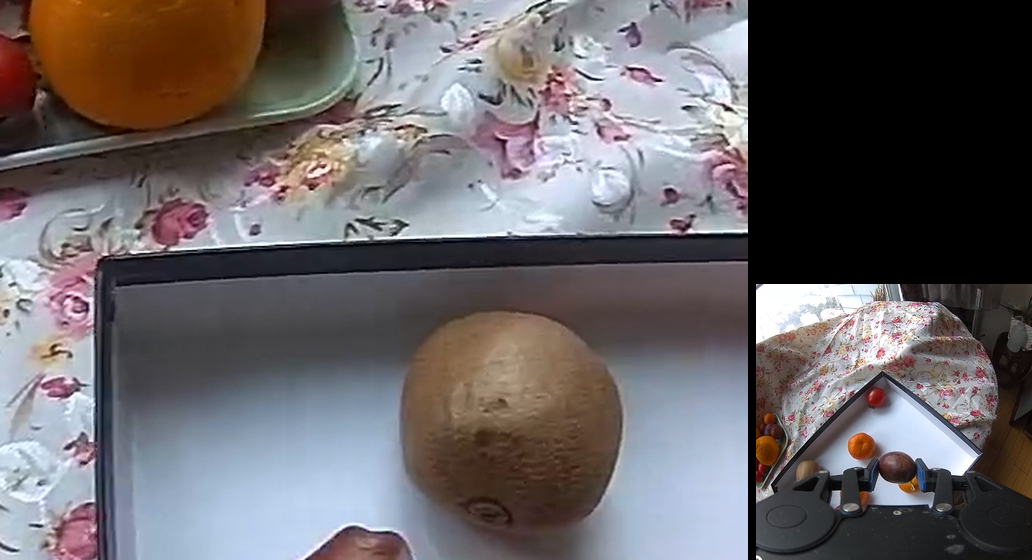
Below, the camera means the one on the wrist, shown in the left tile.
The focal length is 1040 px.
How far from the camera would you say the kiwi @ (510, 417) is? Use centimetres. around 22.7 centimetres
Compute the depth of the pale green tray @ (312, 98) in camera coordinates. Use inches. around 12.3 inches
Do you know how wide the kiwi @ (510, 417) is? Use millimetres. around 52 millimetres
